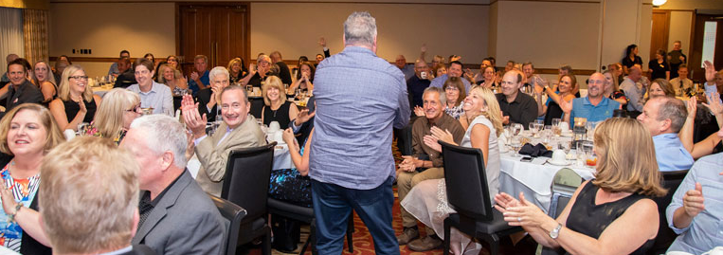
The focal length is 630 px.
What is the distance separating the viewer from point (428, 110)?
4466 mm

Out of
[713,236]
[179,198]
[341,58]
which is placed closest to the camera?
[179,198]

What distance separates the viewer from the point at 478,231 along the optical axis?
346 centimetres

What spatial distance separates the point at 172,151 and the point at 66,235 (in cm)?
66

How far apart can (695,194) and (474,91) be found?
2.17 metres

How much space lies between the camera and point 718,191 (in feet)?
7.91

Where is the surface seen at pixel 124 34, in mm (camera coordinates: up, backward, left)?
(2082, -14220, 5308)

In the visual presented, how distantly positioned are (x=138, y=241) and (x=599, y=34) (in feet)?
39.6

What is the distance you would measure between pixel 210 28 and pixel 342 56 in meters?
12.0

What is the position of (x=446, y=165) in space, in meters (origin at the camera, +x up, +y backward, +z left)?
(-0.22, -3.59, -0.49)

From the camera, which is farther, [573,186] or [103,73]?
[103,73]

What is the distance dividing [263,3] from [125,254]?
13.0 meters

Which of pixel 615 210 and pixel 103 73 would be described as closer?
pixel 615 210

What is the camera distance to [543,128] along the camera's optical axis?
5.50 m

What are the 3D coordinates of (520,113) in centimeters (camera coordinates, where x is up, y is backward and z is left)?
(13, -591, -151)

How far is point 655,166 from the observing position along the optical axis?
214 cm

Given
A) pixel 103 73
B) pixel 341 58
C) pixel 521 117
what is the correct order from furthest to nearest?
pixel 103 73 → pixel 521 117 → pixel 341 58

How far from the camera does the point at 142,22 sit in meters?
14.1

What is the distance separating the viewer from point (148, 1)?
46.3 ft

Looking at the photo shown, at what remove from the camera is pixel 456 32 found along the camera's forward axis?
45.3 feet

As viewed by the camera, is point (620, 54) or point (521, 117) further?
point (620, 54)

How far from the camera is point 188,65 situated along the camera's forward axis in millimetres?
14309

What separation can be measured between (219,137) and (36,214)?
1.71 metres
